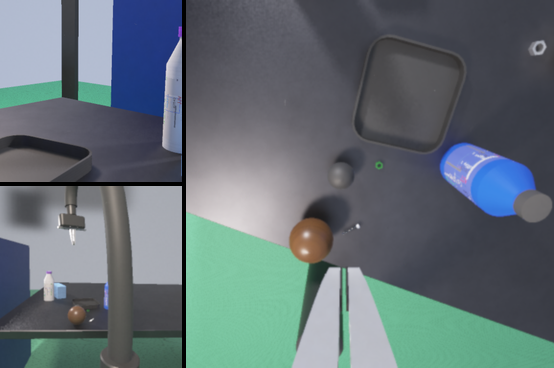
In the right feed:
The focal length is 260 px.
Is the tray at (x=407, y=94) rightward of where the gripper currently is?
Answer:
yes
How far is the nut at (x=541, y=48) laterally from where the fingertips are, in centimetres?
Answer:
26.5 centimetres to the right
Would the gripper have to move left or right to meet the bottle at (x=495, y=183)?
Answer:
right
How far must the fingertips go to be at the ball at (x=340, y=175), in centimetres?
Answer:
26.7 centimetres
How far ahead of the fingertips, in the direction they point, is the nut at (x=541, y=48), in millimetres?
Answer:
282 millimetres
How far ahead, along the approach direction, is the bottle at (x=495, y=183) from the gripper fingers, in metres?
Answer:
0.183 metres
